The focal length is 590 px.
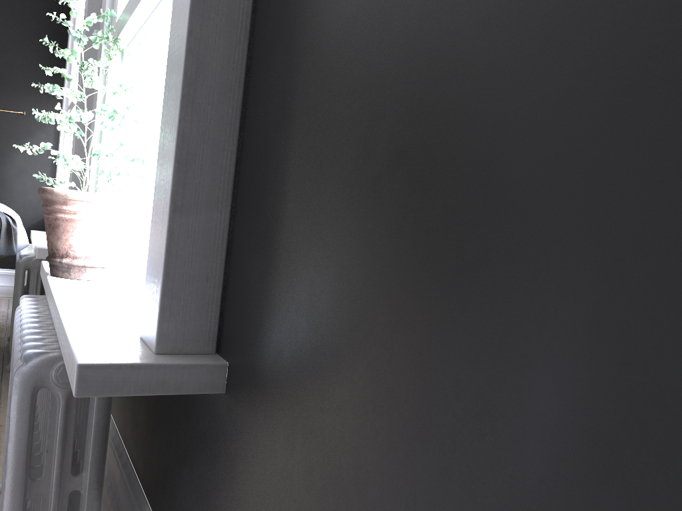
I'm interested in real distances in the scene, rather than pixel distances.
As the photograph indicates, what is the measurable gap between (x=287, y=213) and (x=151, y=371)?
1.44ft

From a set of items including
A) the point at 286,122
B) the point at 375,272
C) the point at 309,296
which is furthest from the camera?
the point at 286,122

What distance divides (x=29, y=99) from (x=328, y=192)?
7203mm

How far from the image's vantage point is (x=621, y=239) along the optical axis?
1.53ft

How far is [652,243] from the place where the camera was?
44 cm

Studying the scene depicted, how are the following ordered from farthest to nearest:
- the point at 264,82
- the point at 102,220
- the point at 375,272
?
the point at 102,220, the point at 264,82, the point at 375,272

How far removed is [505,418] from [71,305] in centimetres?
150

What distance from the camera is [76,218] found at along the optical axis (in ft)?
7.31

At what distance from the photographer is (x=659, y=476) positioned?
42 centimetres

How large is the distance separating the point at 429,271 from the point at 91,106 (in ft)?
11.7

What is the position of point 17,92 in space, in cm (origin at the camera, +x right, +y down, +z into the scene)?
(-373, -201, 681)

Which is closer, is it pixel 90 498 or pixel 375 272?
pixel 375 272

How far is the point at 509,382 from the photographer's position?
1.82ft

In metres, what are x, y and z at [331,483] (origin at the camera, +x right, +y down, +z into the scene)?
(-0.01, 0.31, 0.83)

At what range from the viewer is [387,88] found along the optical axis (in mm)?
782

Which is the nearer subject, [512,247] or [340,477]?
[512,247]

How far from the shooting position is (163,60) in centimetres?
280

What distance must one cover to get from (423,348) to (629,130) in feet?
1.04

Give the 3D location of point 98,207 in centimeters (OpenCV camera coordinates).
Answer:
(-92, -23, 225)

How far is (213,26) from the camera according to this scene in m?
1.24

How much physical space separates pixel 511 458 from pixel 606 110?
317 mm

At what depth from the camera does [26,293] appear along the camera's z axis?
178 inches
